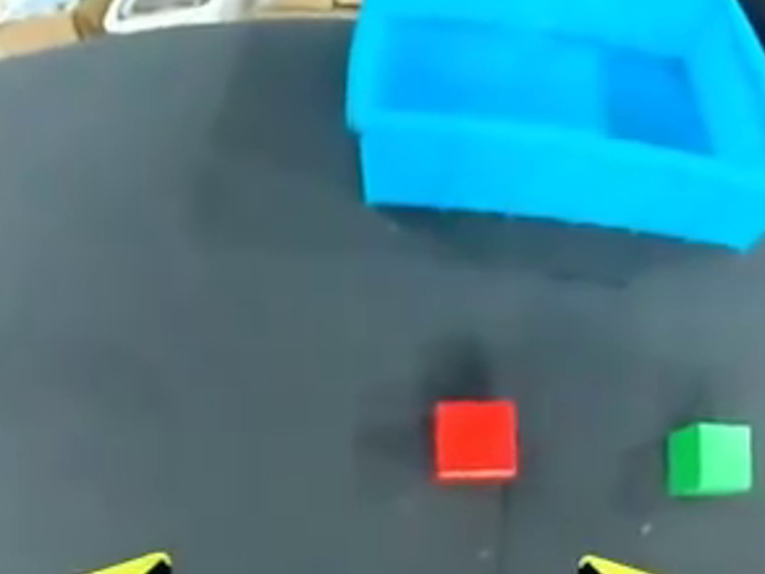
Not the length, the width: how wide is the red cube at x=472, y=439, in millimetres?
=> 33 millimetres
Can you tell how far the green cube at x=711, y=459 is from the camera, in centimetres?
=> 21 centimetres
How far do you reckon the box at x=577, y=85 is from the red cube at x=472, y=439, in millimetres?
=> 234 millimetres
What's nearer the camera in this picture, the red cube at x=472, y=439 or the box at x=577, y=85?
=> the red cube
